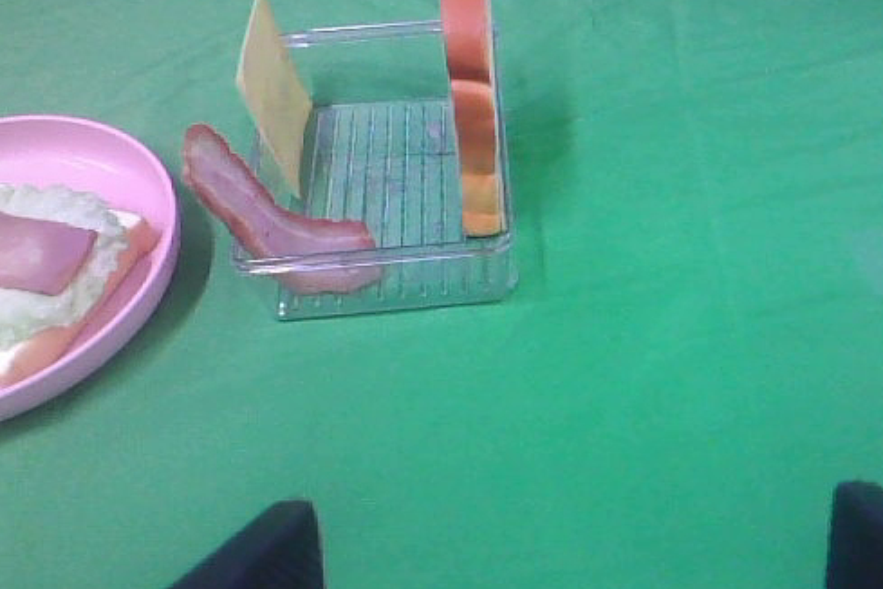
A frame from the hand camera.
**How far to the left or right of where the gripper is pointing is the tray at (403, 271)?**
About 7.3 cm left.

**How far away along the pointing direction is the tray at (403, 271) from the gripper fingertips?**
Roughly 32.8 cm ahead of the tips.

